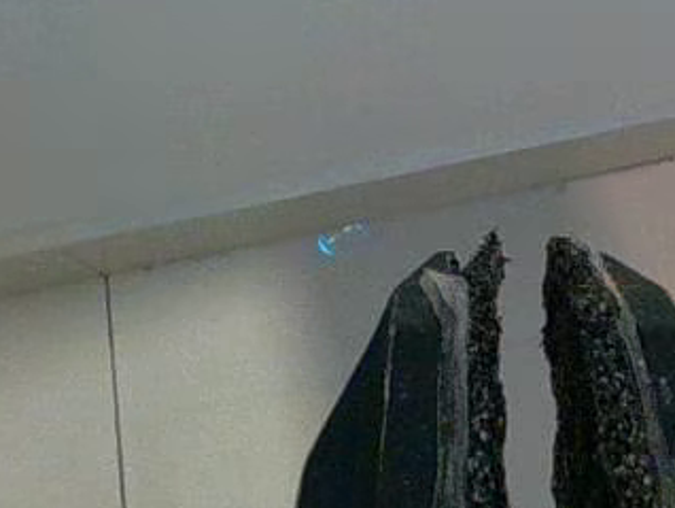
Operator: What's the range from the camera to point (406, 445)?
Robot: 74 mm
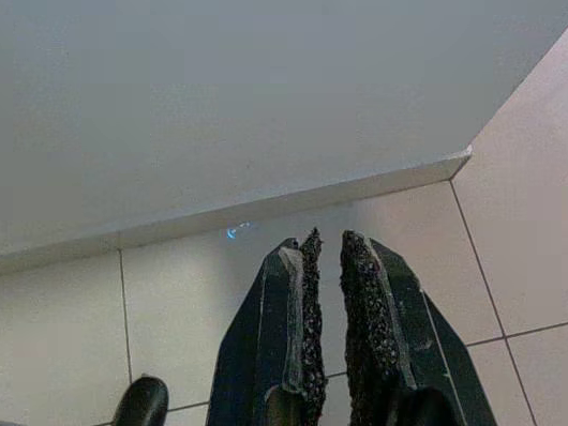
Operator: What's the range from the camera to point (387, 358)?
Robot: 71 mm
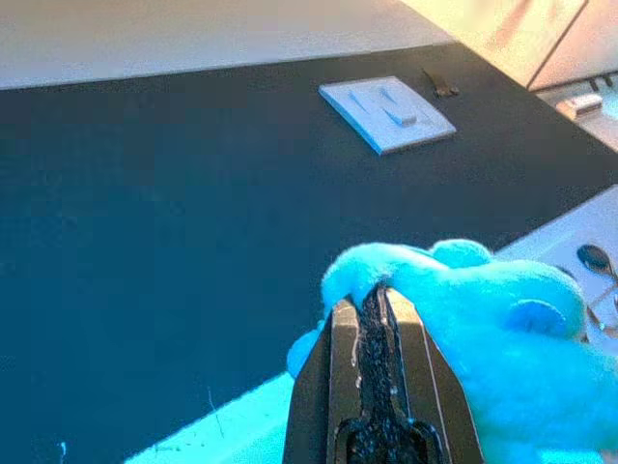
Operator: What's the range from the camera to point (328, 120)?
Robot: 331 mm
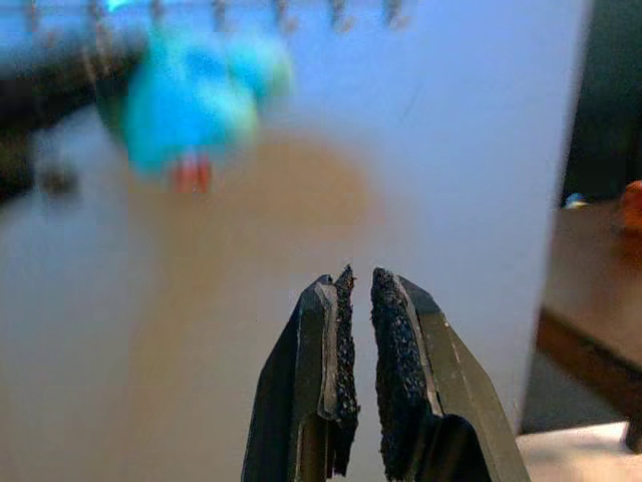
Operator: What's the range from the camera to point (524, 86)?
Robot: 379 mm
